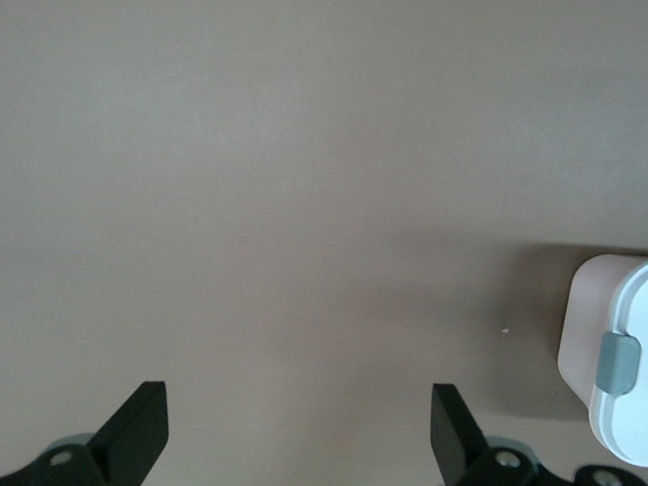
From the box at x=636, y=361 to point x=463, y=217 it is 254 mm.
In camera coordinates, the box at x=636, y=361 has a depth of 469 mm.
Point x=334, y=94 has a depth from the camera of 582 mm.
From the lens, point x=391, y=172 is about 598 mm away.
